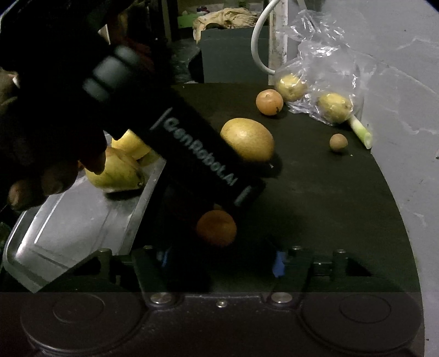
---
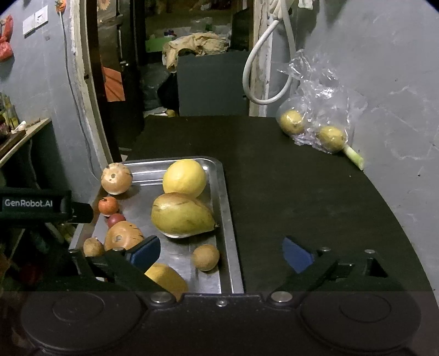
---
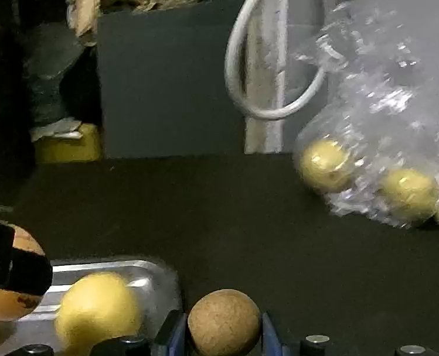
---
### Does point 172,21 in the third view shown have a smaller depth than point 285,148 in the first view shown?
nope

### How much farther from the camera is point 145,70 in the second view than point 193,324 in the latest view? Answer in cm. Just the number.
133.6

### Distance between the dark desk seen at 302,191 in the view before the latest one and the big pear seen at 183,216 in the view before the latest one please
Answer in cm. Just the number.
19.3

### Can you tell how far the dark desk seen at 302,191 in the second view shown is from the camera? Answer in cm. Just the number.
30.5

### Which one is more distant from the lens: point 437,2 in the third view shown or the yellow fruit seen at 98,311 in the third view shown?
point 437,2 in the third view shown

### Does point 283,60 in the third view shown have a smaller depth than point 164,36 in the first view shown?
yep

